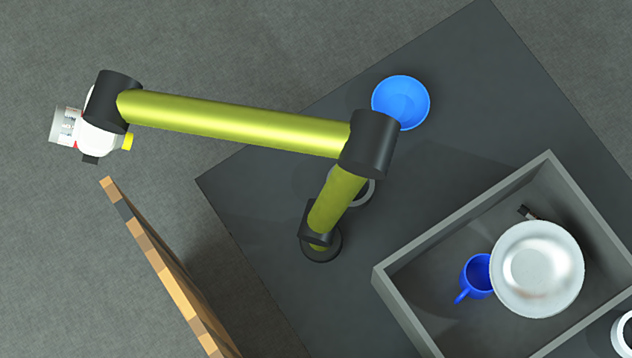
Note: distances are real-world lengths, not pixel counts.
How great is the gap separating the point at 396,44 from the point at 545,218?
3.037 ft

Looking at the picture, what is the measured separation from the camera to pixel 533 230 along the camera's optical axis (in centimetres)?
189.4

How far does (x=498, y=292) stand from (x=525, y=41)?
111.9 cm

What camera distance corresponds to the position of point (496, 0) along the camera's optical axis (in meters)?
2.816

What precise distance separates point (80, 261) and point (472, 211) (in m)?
1.201

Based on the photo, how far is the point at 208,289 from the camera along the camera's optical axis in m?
2.622

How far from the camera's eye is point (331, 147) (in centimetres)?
129.3

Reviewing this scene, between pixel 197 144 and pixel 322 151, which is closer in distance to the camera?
pixel 322 151

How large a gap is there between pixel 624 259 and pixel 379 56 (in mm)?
1132

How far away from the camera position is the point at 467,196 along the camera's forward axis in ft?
6.677

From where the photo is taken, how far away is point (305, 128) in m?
1.304

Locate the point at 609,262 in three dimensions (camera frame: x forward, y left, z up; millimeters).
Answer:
(1910, -556, -158)

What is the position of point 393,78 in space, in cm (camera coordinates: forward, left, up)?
(207.0, -15.9, 20.6)

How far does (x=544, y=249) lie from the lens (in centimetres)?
191.1

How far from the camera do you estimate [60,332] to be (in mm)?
2602

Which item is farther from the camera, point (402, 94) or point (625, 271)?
point (402, 94)

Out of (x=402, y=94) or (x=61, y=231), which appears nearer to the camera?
(x=402, y=94)
